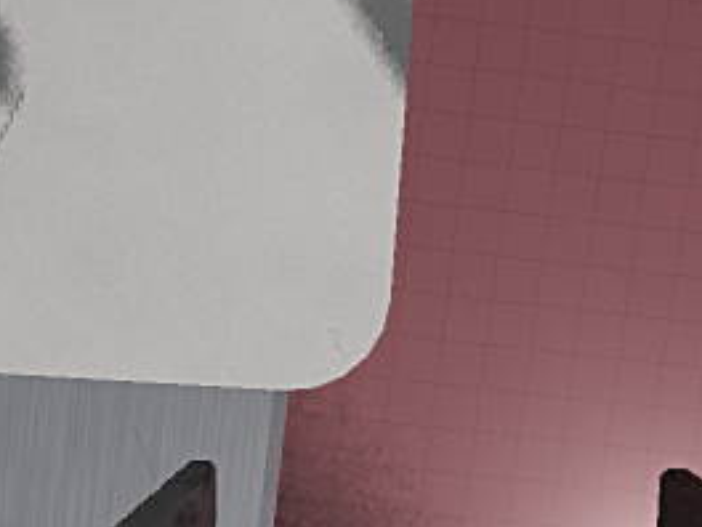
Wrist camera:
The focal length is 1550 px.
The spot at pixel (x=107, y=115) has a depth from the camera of 7.9 in.
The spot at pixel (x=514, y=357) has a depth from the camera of 39.1 in.
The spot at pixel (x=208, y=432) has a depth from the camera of 8.2 in.
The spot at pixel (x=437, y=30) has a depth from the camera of 37.6 in.
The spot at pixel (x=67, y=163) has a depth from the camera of 8.0 in.
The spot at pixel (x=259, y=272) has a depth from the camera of 8.1 in.
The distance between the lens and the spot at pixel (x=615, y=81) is 37.9 in.
